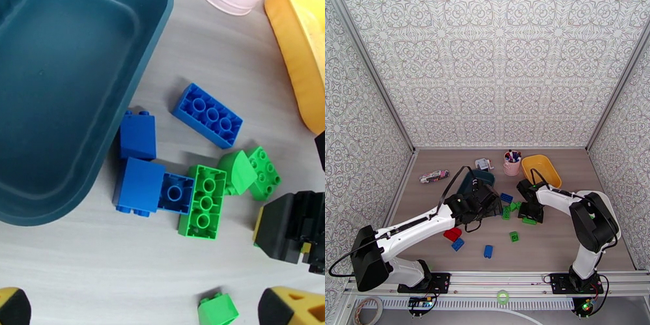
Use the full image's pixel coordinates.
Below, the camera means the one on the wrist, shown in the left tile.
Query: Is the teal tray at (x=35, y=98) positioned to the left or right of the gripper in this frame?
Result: left
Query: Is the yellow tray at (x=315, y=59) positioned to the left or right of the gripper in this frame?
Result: right
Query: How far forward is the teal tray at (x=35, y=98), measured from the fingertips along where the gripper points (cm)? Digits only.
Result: 17.6
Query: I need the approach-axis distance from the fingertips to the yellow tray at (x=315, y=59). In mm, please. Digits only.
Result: 214
